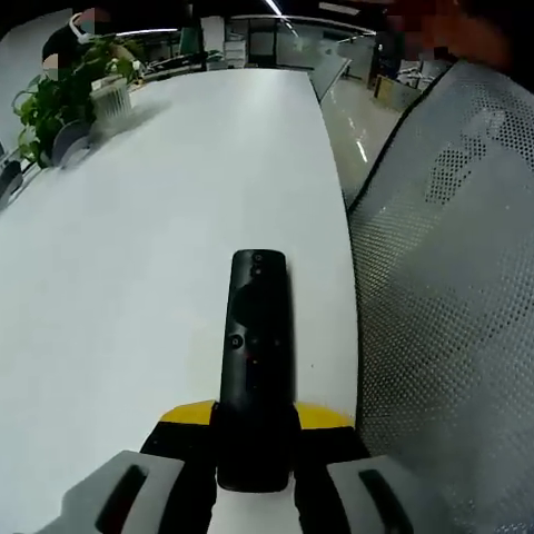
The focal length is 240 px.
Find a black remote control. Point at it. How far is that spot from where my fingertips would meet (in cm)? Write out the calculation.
Where the fingertips would meet: at (252, 376), depth ≈ 12.4 cm
Black remote control: at (256, 422), depth ≈ 9.7 cm
Ahead = object depth - fingertip depth = 9.7 - 12.4 = -2.7 cm
Right of the fingertips ≈ 0.2 cm
Down from the fingertips ≈ 1.3 cm
Distance = √(ahead² + right² + down²) = √((-2.7)² + 0.2² + 1.3²) = 3.0 cm
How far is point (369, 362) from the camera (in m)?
0.140
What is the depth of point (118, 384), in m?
0.127
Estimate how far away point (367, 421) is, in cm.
12.1
